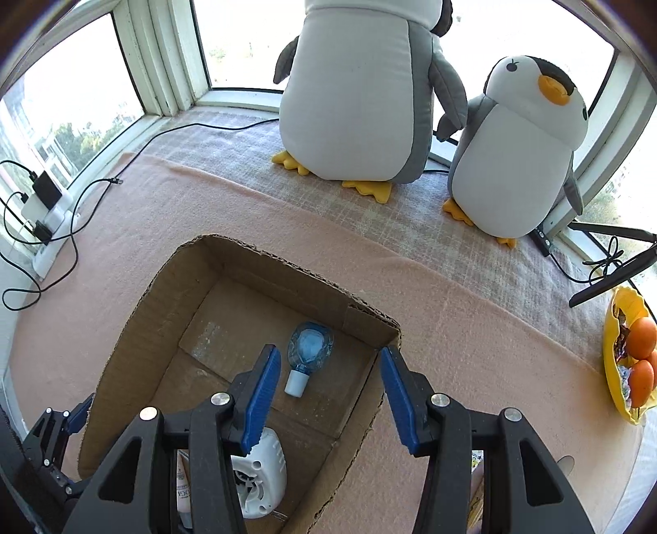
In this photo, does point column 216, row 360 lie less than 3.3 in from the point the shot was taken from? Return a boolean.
False
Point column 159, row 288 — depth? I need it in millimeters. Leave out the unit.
158
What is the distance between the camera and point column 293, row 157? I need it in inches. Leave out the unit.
10.6
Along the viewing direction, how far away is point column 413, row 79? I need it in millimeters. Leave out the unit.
157
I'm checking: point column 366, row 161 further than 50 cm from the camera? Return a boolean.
False
